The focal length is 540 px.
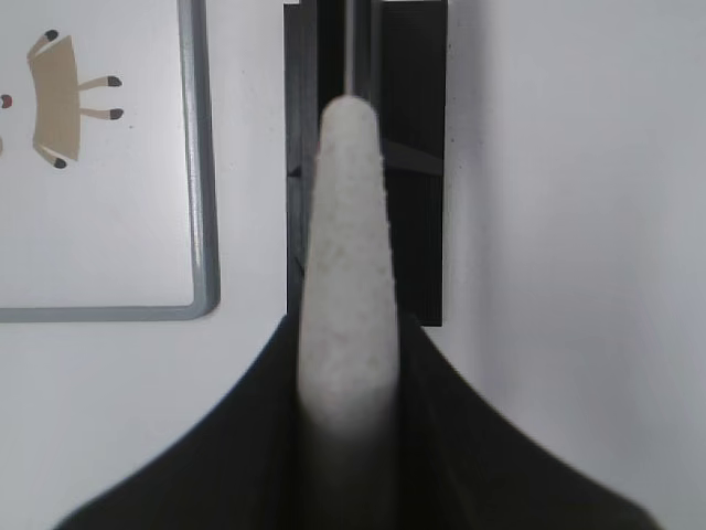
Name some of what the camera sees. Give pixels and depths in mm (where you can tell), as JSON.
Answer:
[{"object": "handle", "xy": [348, 254]}, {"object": "stand", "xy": [414, 165], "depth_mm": 206}]

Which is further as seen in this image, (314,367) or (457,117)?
(457,117)

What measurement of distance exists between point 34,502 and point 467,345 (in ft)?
0.84

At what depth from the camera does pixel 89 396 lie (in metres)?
0.29

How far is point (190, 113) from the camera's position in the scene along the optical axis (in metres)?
0.27

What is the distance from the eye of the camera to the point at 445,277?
270mm

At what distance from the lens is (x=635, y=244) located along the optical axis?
26.0 centimetres

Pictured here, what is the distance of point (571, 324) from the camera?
0.877 ft

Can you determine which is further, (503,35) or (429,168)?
(503,35)

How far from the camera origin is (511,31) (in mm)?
255

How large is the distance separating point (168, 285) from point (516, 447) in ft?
0.78

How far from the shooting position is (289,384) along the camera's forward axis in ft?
0.30

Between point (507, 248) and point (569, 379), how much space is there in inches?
2.84

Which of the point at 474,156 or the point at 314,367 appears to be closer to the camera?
the point at 314,367

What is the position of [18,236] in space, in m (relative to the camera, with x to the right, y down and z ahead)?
(-0.174, -0.004, 0.281)

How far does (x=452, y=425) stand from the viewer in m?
0.07

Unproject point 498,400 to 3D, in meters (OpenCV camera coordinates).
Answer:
(0.072, 0.079, 0.275)

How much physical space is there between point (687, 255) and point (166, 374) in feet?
0.88
